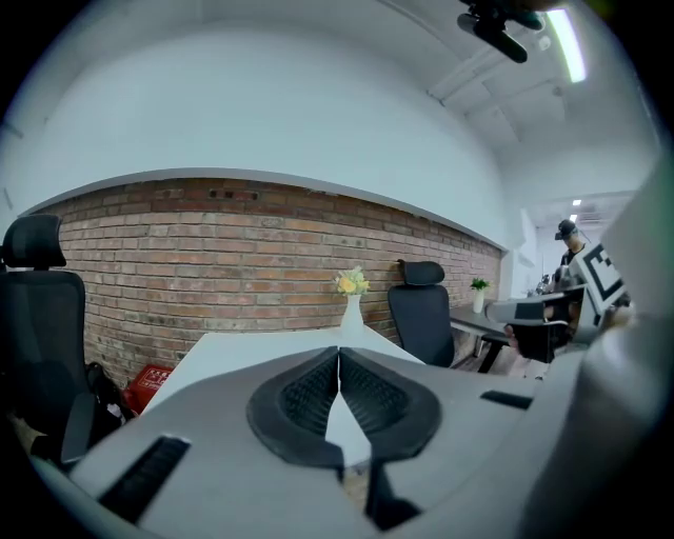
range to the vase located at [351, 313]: 685mm
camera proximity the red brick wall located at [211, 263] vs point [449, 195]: the red brick wall located at [211, 263]
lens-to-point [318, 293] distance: 780mm
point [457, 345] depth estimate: 1375mm
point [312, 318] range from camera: 772mm
